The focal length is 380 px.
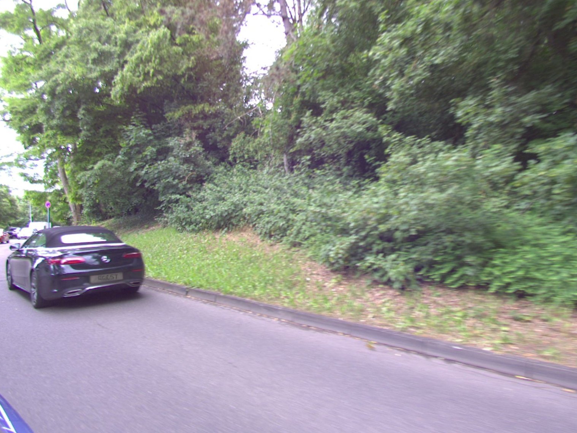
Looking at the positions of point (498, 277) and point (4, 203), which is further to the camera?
point (4, 203)

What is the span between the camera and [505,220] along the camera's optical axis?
214 inches

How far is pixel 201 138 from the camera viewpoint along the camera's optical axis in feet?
56.2

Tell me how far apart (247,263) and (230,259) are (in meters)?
0.90

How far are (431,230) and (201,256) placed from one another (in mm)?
5854

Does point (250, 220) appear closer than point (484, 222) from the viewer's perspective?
No

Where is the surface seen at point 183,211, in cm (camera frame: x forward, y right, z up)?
(1420, -392, 18)

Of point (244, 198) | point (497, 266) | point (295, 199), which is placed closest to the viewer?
point (497, 266)

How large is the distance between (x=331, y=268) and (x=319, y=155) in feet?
16.9

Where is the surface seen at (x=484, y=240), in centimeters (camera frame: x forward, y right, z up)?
(514, 269, -32)

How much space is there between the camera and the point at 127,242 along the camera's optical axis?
278 inches

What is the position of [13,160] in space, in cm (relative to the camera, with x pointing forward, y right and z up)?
(3149, -2247, 444)

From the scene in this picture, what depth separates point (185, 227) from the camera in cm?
1390

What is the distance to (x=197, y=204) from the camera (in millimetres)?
13485

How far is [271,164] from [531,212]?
30.6ft

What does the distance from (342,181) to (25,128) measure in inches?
676

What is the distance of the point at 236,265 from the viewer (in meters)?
8.29

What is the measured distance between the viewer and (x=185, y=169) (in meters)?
14.4

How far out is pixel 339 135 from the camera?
902 centimetres

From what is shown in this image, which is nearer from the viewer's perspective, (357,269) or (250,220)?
(357,269)

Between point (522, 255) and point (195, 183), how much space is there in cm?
1206

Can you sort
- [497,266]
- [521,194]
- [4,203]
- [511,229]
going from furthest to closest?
[4,203]
[521,194]
[511,229]
[497,266]

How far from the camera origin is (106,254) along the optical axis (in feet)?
20.4
